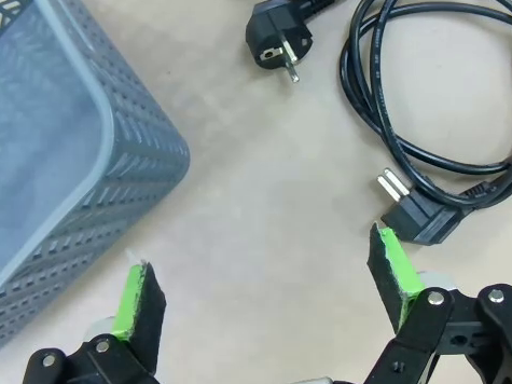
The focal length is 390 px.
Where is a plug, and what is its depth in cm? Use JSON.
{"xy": [278, 33], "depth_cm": 21.9}
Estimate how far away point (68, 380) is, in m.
0.08
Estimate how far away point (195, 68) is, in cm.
25.3
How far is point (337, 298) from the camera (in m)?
0.23
